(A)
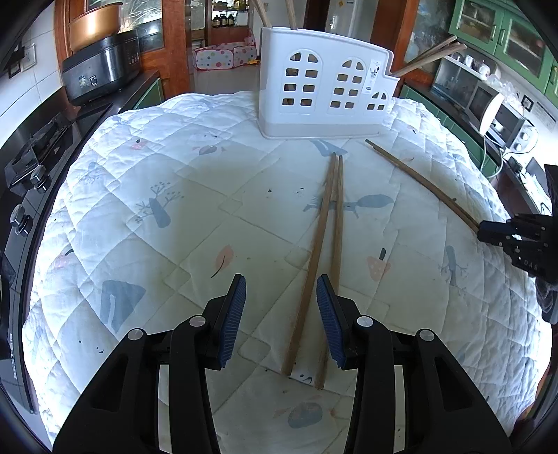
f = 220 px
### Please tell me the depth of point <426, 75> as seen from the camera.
I'd estimate 92.0 centimetres.

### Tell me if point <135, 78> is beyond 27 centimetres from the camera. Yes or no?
yes

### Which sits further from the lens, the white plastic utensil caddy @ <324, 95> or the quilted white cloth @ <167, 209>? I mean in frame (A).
The white plastic utensil caddy is farther.

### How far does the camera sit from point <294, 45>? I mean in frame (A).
16.4 centimetres, roughly.

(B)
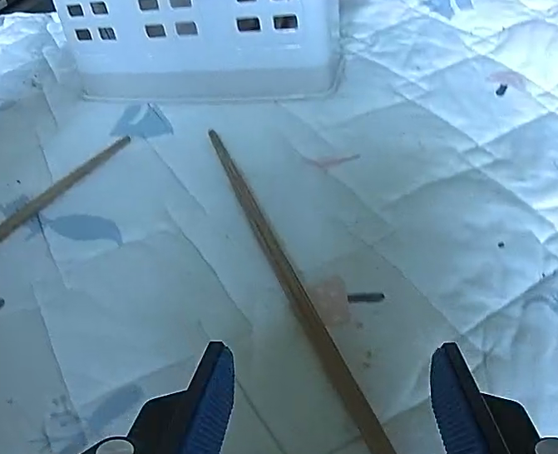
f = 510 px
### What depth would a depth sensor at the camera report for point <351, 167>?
26.5 centimetres or so.

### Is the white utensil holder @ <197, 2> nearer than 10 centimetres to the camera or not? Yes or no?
no

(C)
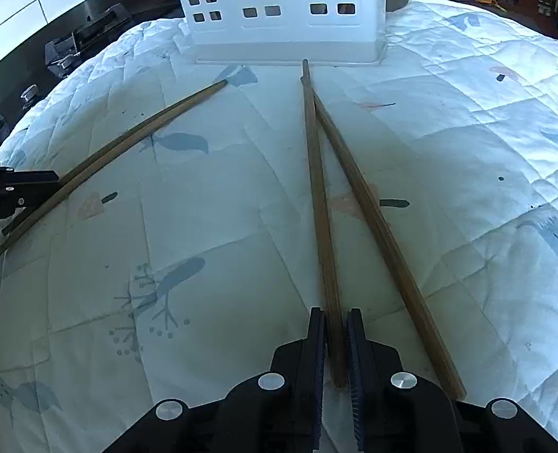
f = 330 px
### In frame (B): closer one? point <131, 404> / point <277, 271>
point <131, 404>

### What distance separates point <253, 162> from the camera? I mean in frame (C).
Close to 19.3 centimetres.

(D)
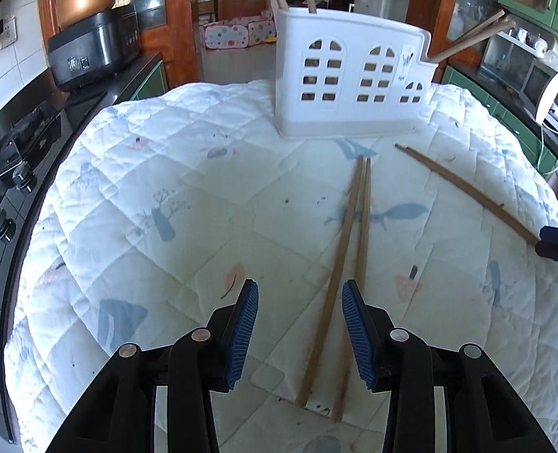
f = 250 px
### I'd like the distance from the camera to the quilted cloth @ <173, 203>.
I'd say 21.8 centimetres.

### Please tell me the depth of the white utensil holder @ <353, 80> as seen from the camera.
22.2 centimetres or so.

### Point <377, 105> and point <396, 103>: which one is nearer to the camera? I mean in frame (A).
Point <377, 105> is in front.

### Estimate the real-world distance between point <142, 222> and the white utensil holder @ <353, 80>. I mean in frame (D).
Estimated: 24.7 centimetres.

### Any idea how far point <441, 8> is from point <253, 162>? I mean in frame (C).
About 32.1 centimetres apart.

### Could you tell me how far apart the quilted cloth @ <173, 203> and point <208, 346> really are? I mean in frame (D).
About 17.2 centimetres.

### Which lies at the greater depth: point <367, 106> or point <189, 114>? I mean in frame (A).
It would be point <189, 114>.

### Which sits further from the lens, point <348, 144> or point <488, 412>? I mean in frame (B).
Looks like point <348, 144>.

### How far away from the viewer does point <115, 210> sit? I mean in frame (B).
26.5 centimetres from the camera.

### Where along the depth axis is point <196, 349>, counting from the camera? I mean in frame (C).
The camera is 13.0 centimetres from point <196, 349>.

